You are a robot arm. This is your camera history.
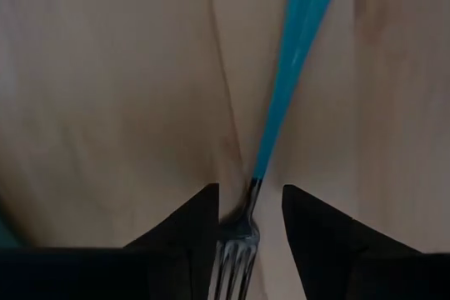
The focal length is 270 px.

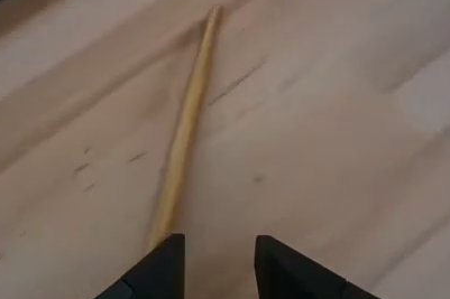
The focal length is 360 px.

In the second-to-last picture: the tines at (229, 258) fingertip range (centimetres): 3.6
